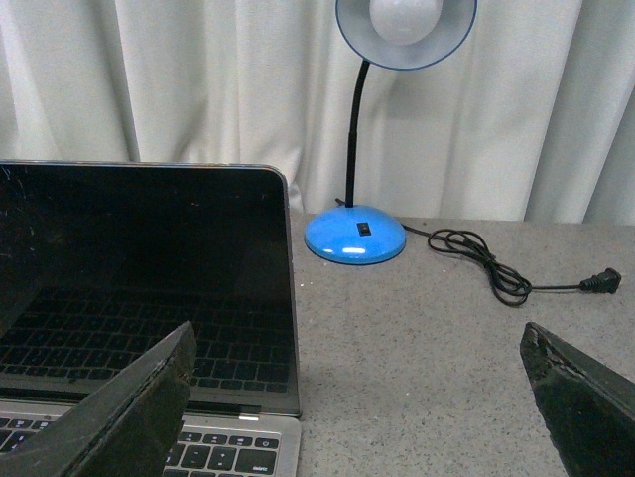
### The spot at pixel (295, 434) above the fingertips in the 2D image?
No

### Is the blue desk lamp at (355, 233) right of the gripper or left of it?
Right

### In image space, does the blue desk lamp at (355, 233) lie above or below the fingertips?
Above

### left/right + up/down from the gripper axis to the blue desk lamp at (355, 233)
Right: 4.2 cm, then down: 18.9 cm

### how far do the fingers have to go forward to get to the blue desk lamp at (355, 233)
40.0 cm

